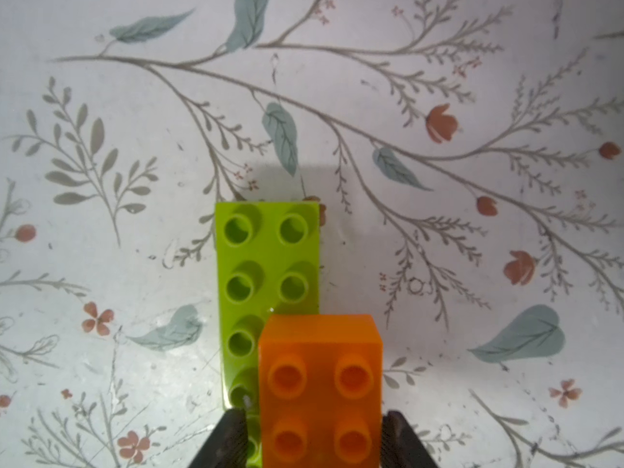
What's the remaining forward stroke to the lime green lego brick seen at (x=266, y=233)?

About 26 millimeters.

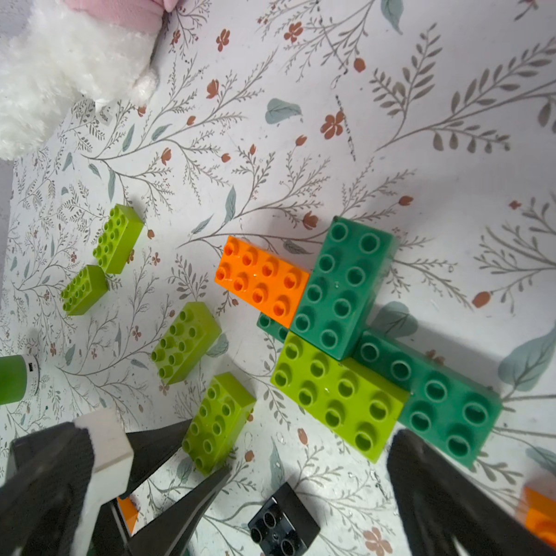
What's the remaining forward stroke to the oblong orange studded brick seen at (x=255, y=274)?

About 109 millimeters.

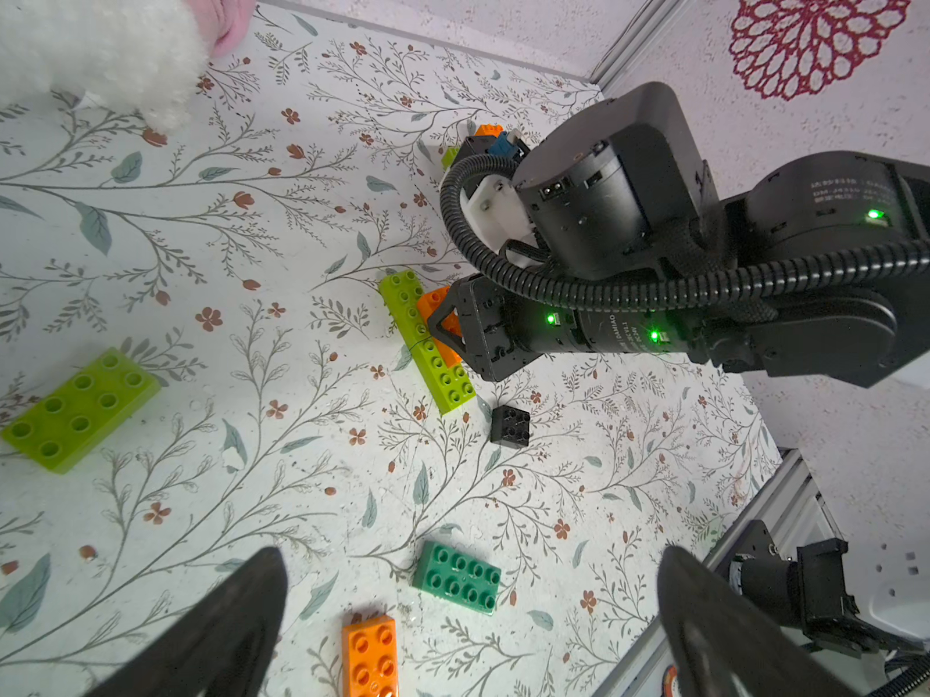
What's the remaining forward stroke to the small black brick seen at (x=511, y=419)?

About 238 millimeters.

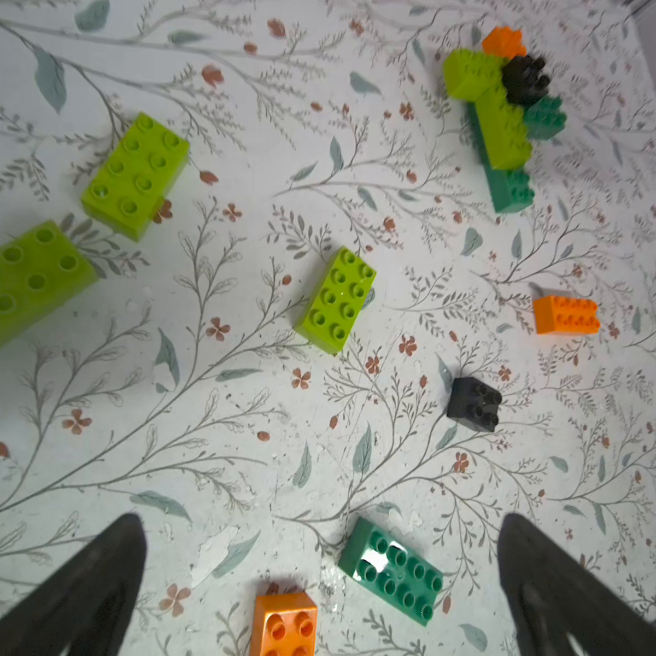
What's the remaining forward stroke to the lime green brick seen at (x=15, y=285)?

About 106 millimeters.

